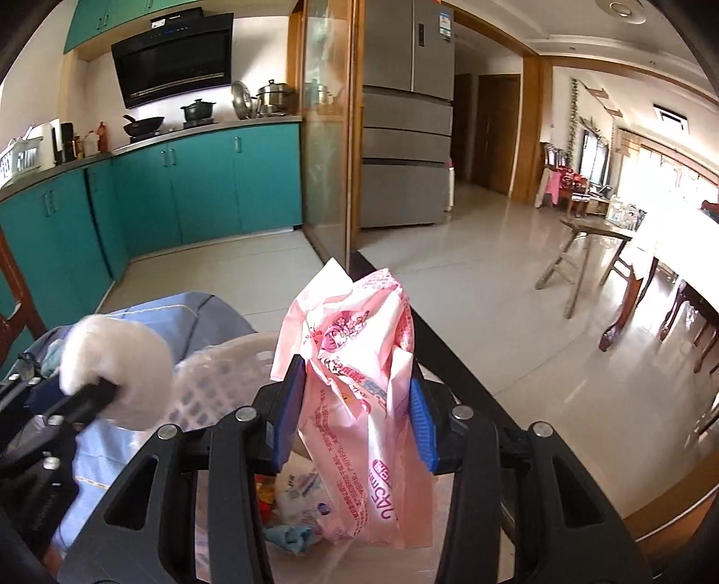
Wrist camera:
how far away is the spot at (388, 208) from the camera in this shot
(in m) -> Approx. 1.83 meters
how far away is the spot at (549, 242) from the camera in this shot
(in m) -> Approx. 2.02 meters
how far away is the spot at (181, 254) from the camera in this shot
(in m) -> Approx. 1.52 meters
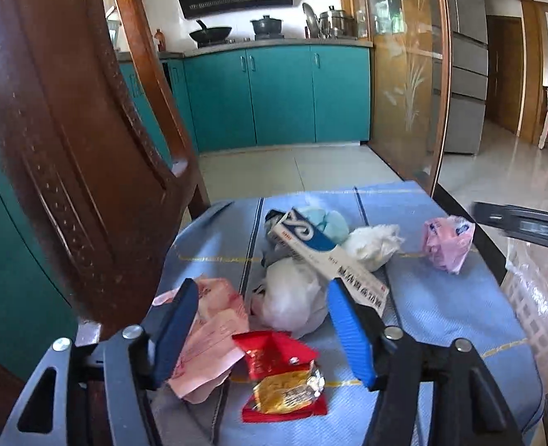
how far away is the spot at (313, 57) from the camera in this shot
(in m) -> Approx. 1.39 meters
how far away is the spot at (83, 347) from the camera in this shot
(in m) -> Approx. 0.06 meters
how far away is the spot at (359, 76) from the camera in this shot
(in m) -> Approx. 1.46 meters
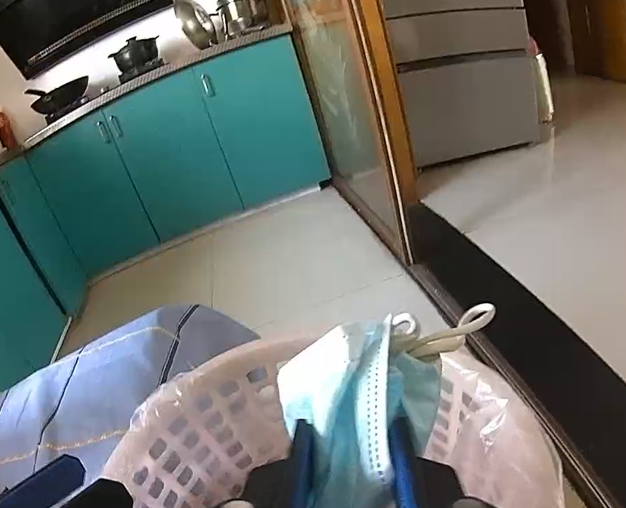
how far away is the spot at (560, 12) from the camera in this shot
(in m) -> Approx. 3.40 meters
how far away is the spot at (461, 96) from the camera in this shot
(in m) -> Approx. 1.67 meters
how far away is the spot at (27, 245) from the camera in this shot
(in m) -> Approx. 1.36 meters
